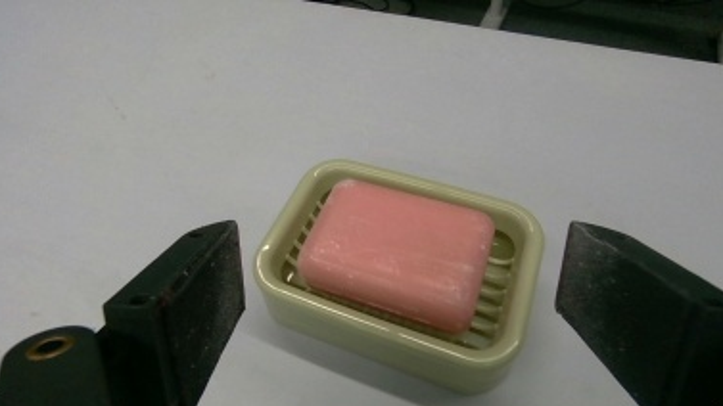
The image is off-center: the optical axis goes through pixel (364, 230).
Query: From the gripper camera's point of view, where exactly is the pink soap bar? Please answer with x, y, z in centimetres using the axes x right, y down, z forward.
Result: (1.3, 0.9, 17.3)
